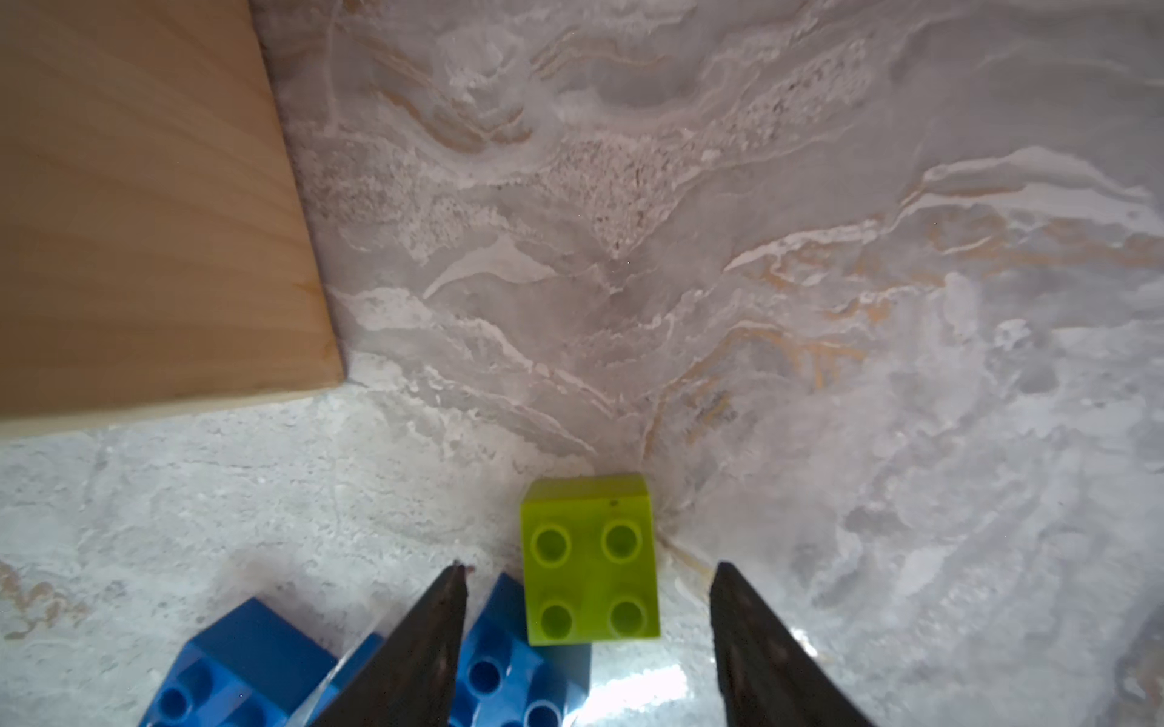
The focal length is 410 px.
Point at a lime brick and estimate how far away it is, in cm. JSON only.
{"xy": [588, 566], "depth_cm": 9.7}
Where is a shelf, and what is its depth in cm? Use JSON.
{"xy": [144, 209], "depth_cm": 7.1}
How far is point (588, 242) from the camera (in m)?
0.116
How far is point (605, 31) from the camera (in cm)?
11.6
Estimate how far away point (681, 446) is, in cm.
11.5
